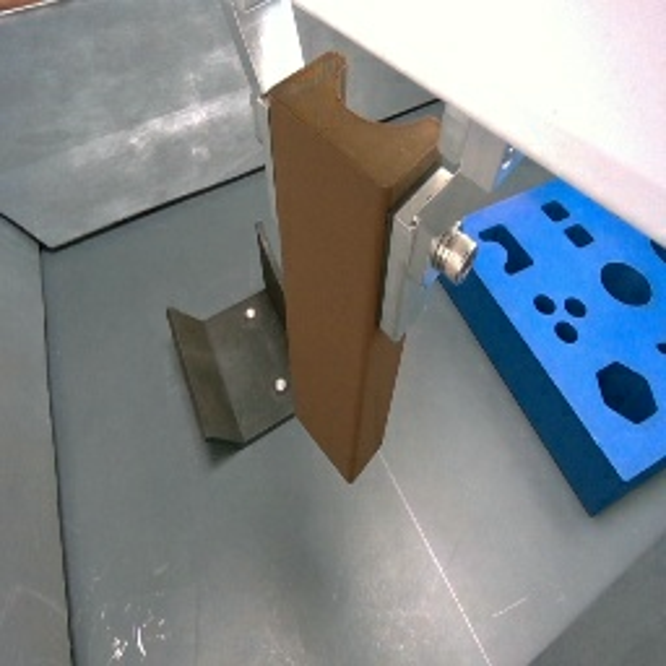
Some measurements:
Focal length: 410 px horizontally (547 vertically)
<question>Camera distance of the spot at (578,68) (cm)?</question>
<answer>6.3 centimeters</answer>
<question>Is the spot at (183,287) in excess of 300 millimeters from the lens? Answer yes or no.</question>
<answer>yes</answer>
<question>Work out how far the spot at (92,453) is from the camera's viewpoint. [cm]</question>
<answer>35.6 centimeters</answer>
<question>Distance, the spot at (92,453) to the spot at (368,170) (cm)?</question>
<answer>35.0 centimeters</answer>
